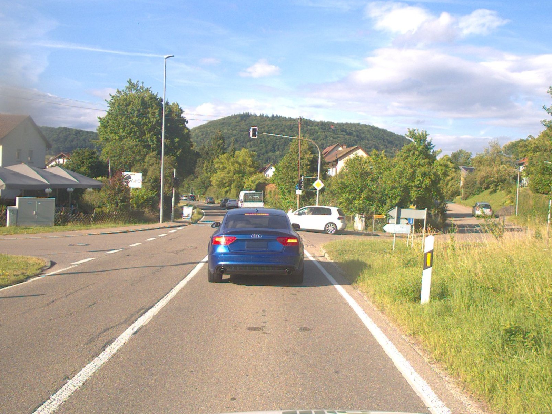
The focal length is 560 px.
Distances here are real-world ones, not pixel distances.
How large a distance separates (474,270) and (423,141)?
90.1ft

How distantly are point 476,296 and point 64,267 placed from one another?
9991 millimetres

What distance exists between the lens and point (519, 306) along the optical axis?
7.74 metres

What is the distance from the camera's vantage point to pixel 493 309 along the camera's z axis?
695 cm

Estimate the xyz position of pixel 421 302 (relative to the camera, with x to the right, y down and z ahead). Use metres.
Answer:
(2.11, 1.32, 7.99)

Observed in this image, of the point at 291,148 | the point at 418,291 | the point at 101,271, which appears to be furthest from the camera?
the point at 291,148

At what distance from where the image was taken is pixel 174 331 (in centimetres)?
663

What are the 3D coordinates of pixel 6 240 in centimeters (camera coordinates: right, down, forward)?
(-1220, 145, 2570)

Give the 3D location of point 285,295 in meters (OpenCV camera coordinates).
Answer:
(0.16, 1.39, 9.18)

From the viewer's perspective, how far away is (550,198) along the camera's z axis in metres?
19.6

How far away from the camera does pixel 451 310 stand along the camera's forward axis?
726cm

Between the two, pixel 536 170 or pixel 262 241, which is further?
pixel 536 170

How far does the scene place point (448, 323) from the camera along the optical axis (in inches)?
255

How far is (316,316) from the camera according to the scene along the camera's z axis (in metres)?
7.69

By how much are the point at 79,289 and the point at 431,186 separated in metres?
29.1

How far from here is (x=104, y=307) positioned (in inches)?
323

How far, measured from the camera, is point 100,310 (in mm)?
8020

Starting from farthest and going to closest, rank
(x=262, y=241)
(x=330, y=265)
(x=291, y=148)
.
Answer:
(x=291, y=148) → (x=330, y=265) → (x=262, y=241)

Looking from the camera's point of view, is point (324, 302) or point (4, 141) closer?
point (324, 302)

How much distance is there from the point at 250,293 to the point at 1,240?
20112 mm

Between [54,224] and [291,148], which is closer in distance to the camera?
[54,224]

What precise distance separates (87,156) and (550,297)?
53900mm

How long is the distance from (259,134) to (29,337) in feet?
109
